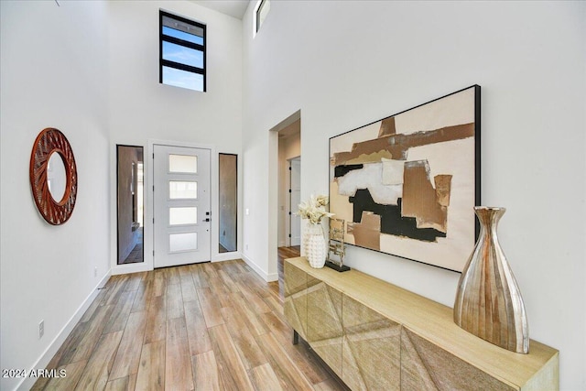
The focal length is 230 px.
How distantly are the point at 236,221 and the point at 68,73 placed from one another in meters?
3.32

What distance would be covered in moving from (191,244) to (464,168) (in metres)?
4.58

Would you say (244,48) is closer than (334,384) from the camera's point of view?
No

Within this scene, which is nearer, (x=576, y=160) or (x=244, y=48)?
(x=576, y=160)

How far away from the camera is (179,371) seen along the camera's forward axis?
1804 millimetres

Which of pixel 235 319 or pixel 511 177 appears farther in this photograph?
pixel 235 319

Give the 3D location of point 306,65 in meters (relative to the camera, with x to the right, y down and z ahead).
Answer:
(0.15, -1.48, 2.60)

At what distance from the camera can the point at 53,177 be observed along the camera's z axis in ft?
6.89

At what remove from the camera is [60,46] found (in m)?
2.23

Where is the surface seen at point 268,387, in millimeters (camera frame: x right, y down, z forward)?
(-175, 1386, 1648)

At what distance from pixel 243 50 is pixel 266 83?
1928mm

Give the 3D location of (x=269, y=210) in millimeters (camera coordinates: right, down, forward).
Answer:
(-370, 232, 3621)

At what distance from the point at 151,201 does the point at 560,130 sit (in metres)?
4.93

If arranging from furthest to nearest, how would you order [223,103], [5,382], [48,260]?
[223,103]
[48,260]
[5,382]

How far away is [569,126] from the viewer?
871 millimetres

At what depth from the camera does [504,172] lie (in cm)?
105

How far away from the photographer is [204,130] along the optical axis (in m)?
4.65

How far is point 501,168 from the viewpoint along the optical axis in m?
1.05

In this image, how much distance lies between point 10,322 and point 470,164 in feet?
9.44

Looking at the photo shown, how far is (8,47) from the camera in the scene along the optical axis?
1.52 m

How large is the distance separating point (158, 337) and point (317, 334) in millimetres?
1633

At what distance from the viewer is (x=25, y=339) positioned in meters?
1.61

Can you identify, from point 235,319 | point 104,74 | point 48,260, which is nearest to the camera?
point 48,260
